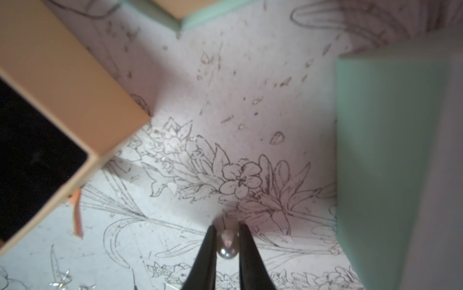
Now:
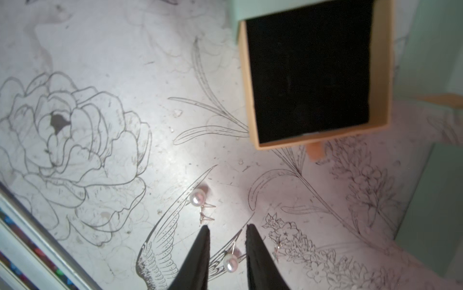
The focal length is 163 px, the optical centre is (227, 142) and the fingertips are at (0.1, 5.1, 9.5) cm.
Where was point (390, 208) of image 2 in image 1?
[306, 201]
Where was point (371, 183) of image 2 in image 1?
[250, 184]
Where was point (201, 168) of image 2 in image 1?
[43, 253]
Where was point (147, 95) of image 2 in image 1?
out of view
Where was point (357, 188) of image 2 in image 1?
[233, 199]
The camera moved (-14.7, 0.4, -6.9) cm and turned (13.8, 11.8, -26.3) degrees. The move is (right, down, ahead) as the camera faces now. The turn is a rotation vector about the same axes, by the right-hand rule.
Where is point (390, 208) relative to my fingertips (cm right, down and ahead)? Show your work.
Match in image 1: (306, 201)
Lens distortion: small
With the camera's turn undone = (306, 201) rotated by (-13.8, -11.8, 26.3) degrees = (232, 270)
Parallax in x = 232 - 390 = -158 px
Pixels from centre = 232 - 227 = 5 px
Depth = (focal length * move right - pixels from centre * move ahead) / parallax = (163 * (-14.7) - 5 * (-6.9)) / (-158) = (-2396.1 - (-34.5)) / (-158) = -2361.6 / (-158) = 14.9 cm
Right of the camera ~ 15.0 cm
Down from the camera ~ 5.7 cm
Offset = (right, down, depth) - fingertips = (15.0, 5.7, 14.9) - (0.1, 5.1, 9.5) = (14.9, 0.6, 5.4) cm
Between the fingers? no
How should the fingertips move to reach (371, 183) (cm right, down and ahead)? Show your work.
Match in image 1: (250, 184)
Lens distortion: small
With the camera's turn undone = (250, 184) rotated by (-13.8, -11.8, 26.3) degrees = (185, 227)
Parallax in x = 185 - 371 = -186 px
Pixels from centre = 185 - 227 = -42 px
Depth = (focal length * move right - pixels from centre * move ahead) / parallax = (163 * (-14.7) - (-42) * (-6.9)) / (-186) = (-2396.1 - 289.8) / (-186) = -2685.9 / (-186) = 14.4 cm
Right of the camera ~ 12.7 cm
Down from the camera ~ 3.4 cm
Offset = (right, down, depth) - fingertips = (12.7, 3.4, 14.4) - (0.1, 5.1, 9.5) = (12.6, -1.7, 4.9) cm
Between the fingers? no
